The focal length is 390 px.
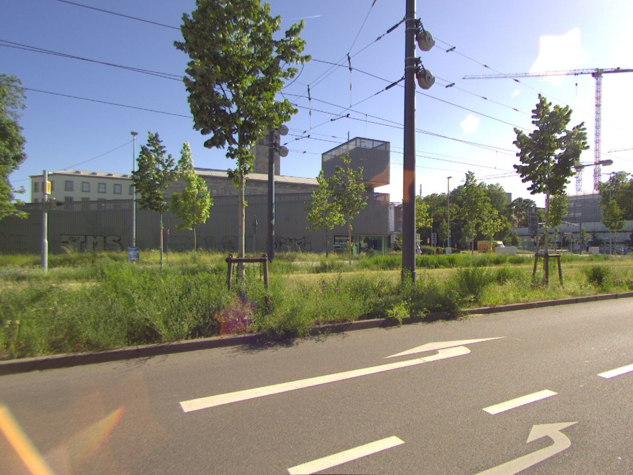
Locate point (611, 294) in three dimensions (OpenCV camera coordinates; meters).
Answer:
(8.19, 1.51, 10.48)

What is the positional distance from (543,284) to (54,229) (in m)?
35.6

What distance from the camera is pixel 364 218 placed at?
45.3m

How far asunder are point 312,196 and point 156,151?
21.3 metres

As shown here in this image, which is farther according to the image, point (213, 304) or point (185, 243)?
point (185, 243)

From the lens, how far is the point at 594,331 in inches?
248

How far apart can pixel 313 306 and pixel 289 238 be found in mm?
34448

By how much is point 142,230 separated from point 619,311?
116ft

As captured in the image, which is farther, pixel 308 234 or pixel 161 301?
pixel 308 234

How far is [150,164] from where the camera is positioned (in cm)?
1595

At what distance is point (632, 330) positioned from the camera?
6.38 m

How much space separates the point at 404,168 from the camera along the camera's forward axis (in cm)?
1031

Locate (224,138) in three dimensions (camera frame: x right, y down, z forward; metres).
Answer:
(-1.54, -1.60, 6.64)

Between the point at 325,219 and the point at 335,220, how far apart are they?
1656 millimetres

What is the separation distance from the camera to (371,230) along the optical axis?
45629 mm

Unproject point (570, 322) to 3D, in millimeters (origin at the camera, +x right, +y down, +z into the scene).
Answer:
(4614, 1490, 6871)

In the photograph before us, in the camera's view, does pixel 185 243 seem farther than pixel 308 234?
No

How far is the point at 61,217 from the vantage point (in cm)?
3314

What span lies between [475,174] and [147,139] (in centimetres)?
2022

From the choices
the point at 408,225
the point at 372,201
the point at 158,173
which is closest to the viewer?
the point at 408,225

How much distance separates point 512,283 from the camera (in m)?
11.5

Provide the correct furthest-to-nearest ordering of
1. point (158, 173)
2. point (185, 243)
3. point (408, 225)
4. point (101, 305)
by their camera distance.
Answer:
point (185, 243) → point (158, 173) → point (408, 225) → point (101, 305)

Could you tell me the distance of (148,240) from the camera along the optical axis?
117 feet
